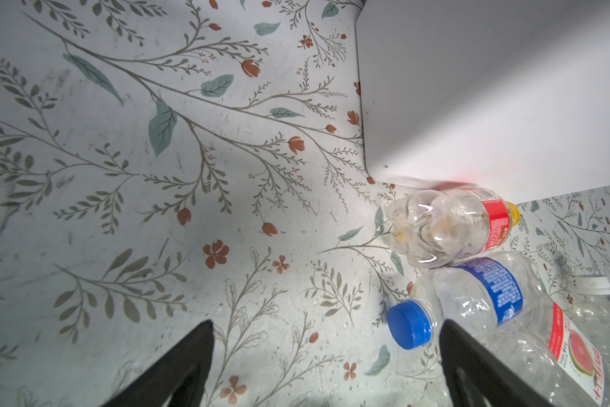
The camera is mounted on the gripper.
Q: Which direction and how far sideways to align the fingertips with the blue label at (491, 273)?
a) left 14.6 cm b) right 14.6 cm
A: b) right 14.6 cm
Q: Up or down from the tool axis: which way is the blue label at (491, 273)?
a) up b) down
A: b) down
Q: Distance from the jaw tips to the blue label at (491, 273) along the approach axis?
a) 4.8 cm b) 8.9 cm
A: b) 8.9 cm
